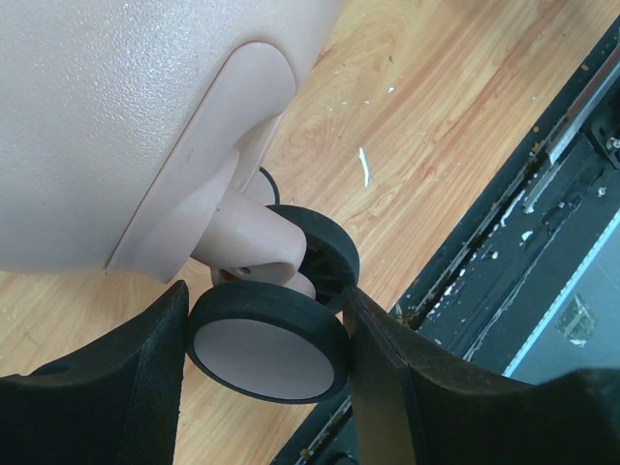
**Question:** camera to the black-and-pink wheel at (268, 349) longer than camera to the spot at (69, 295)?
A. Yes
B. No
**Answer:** B

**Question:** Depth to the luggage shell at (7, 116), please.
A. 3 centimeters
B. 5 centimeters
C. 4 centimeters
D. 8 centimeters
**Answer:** D

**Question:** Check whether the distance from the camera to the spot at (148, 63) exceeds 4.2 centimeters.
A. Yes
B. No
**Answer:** A

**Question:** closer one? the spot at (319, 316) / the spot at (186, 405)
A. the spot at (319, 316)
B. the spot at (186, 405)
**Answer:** A

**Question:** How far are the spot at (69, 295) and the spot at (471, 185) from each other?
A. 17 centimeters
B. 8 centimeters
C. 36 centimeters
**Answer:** C

